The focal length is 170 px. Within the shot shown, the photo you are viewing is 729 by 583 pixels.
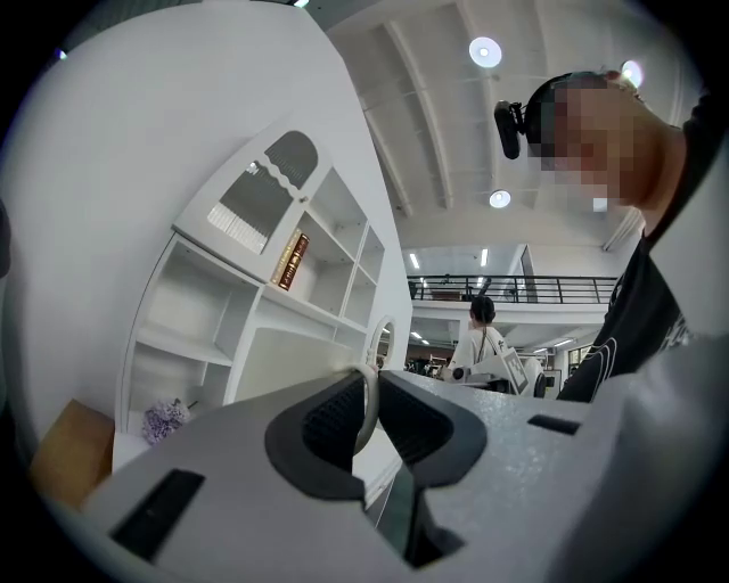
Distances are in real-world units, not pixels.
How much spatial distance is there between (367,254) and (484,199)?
5.814m

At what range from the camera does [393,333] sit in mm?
2015

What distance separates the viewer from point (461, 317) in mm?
4128

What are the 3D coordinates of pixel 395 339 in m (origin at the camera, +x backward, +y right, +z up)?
(-2.194, 0.386, -0.653)

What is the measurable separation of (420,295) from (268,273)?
523.6 cm

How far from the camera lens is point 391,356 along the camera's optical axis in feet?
6.644

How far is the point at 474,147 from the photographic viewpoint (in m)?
3.345

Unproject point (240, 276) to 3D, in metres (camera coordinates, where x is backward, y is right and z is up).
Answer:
(-0.415, -0.349, 0.040)

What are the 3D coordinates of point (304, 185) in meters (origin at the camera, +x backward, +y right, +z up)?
(-0.564, -0.231, 0.395)

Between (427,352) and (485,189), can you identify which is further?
(427,352)

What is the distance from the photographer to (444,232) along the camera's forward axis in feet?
18.061

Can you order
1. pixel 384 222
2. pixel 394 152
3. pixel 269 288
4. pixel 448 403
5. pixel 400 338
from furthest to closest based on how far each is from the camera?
pixel 394 152
pixel 400 338
pixel 384 222
pixel 269 288
pixel 448 403

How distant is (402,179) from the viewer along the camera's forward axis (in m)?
4.763

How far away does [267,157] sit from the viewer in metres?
0.420

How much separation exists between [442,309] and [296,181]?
4621mm

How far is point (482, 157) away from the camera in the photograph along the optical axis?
3.502 metres

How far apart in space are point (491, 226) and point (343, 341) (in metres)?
6.322

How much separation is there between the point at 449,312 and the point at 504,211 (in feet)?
13.723

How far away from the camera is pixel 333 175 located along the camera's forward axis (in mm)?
749

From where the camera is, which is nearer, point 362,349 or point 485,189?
point 362,349

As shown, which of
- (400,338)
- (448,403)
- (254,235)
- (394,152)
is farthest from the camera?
(394,152)

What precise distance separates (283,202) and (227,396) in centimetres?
62.3

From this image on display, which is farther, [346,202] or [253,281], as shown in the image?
[346,202]
